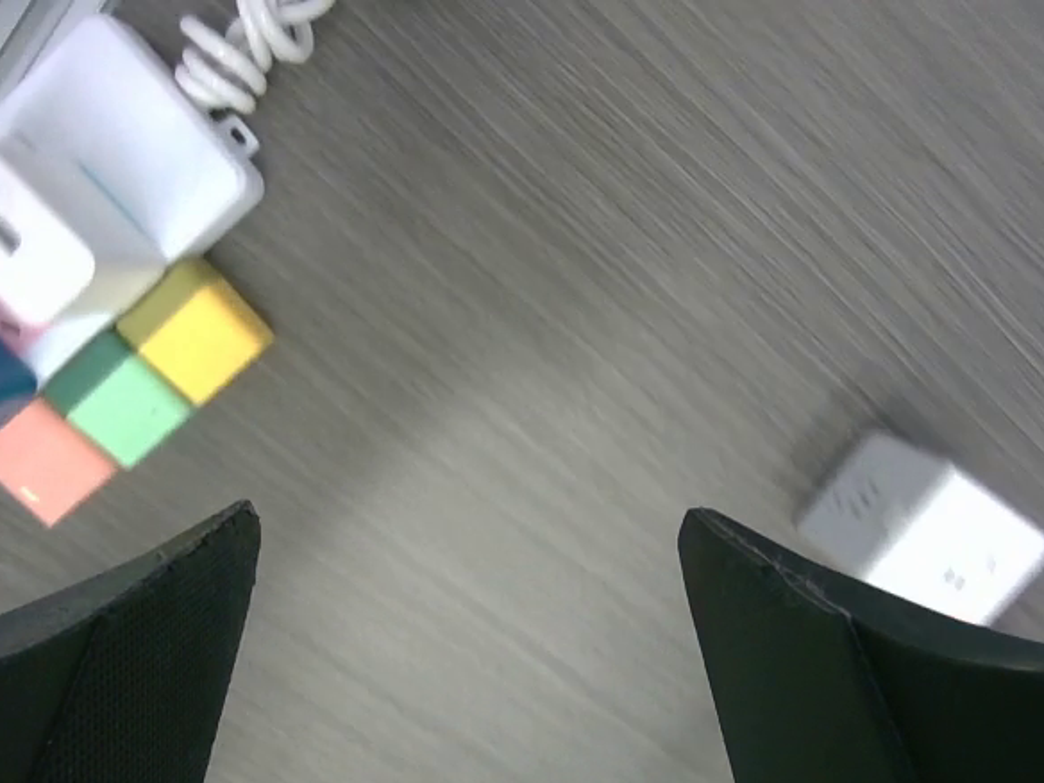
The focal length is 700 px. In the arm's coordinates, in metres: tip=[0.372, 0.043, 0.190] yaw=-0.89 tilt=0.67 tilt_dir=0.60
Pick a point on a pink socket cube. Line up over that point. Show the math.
Pink socket cube: at (38, 456)
Going straight down, the gripper lands at: (453, 395)
Gap right in the image: about -0.172 m
Gap up in the image: about -0.020 m
Image right, in the arm's axes = (cos(yaw), sin(yaw)) = (cos(-0.89), sin(-0.89)) = (0.629, -0.777)
Image up, in the arm's axes = (-sin(yaw), cos(yaw)) = (0.777, 0.629)
Move = gap right * image right + gap up * image up = -0.172 * (0.629, -0.777) + (-0.020) * (0.777, 0.629) = (-0.124, 0.121) m
Target = tip + move = (0.372, 0.043) + (-0.124, 0.121) = (0.248, 0.164) m
Distance to move = sqrt((-0.124)^2 + 0.121^2) = 0.173 m
Lined up before moving (within 0.02 m)? 0.173 >= 0.02, so no
